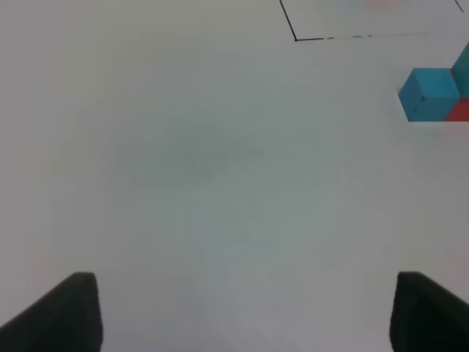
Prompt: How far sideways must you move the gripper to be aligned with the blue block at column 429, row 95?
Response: right 16.8 centimetres

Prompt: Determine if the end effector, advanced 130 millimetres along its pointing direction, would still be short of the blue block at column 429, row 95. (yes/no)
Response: yes

